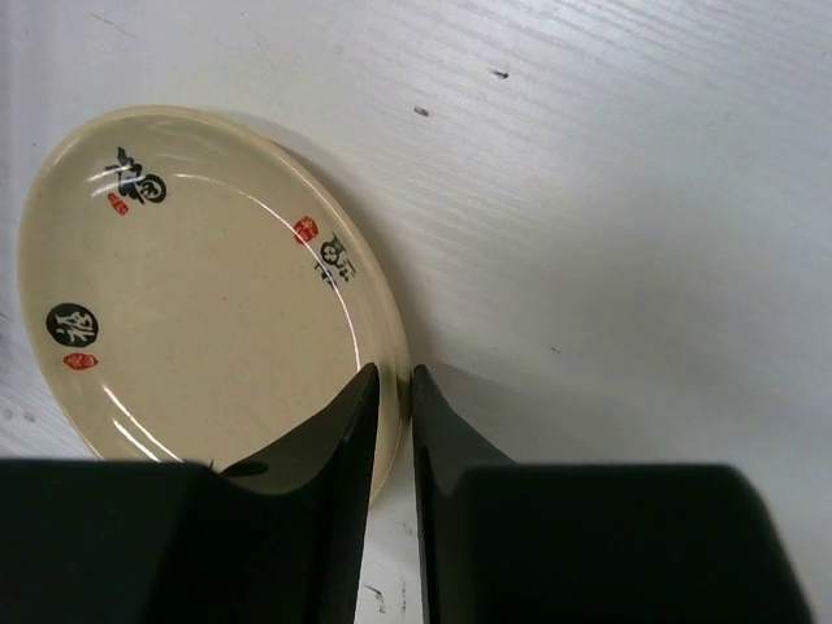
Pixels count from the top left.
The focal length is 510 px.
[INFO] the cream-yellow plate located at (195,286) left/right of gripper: left
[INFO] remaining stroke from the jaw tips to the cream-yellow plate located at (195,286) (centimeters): 3
